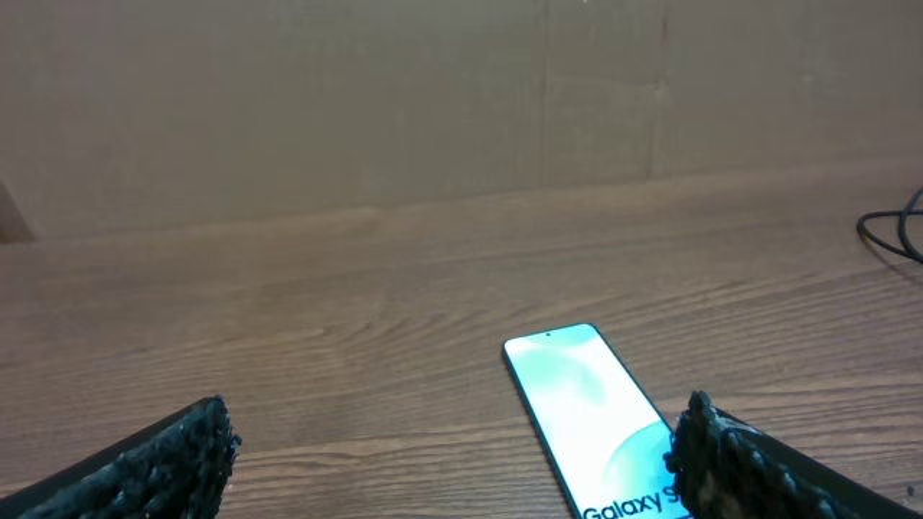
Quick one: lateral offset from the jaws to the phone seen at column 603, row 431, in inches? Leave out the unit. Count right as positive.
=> 3.3
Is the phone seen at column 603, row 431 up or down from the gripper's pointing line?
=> down
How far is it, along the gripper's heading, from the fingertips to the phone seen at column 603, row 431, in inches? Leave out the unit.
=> 5.3
